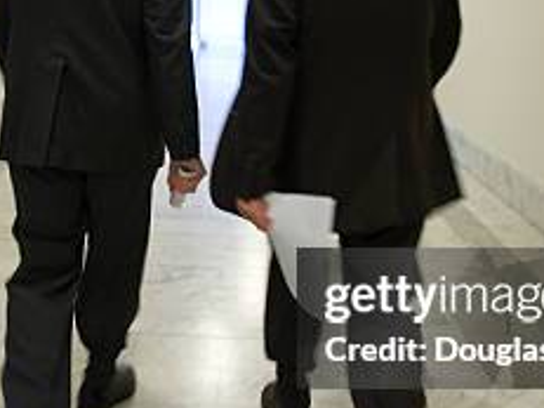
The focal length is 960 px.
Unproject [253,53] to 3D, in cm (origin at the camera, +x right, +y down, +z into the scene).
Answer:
(-4, -31, 198)

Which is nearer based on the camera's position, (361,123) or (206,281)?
(361,123)

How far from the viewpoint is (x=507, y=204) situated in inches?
206

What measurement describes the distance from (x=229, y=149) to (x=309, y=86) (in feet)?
0.77

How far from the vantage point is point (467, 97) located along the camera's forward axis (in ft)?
20.9

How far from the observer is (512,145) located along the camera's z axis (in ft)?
17.2

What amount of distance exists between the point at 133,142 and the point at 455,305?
6.52 feet

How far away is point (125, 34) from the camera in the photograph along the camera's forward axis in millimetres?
2070

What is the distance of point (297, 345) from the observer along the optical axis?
2.50 meters

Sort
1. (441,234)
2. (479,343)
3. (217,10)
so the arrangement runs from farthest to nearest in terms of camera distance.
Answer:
(217,10) > (441,234) > (479,343)

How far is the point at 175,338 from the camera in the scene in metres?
3.18

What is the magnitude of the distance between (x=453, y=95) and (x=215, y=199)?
492 centimetres

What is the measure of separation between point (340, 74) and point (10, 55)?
73 centimetres

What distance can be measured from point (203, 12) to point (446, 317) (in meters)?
11.8

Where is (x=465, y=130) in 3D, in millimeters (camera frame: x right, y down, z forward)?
(1249, -484, 6434)

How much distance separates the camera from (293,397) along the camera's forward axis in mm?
2559

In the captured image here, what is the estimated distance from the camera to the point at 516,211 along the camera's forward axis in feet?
16.6

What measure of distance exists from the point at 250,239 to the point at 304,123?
245 cm

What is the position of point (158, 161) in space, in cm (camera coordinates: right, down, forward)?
(-26, -10, 220)

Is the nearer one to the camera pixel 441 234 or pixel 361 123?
pixel 361 123

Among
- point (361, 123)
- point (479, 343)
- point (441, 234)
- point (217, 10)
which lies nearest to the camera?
point (361, 123)

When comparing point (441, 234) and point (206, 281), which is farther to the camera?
point (441, 234)

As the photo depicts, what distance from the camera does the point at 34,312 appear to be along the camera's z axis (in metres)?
2.13
